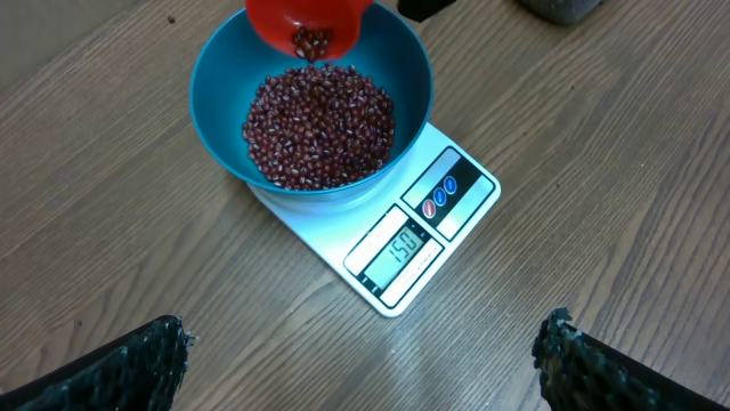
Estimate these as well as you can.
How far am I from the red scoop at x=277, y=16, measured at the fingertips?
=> 20.1 cm.
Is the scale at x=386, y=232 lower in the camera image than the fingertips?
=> No.
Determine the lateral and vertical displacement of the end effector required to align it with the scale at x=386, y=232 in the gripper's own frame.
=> Right: 1.6 cm, down: 8.1 cm.
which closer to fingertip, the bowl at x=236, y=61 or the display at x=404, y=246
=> The display.
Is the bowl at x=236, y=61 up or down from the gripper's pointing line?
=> Up.
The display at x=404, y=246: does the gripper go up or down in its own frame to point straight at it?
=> Down.
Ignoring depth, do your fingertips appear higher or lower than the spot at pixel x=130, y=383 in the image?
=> Higher.
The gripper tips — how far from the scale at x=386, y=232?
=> 21.0 cm.
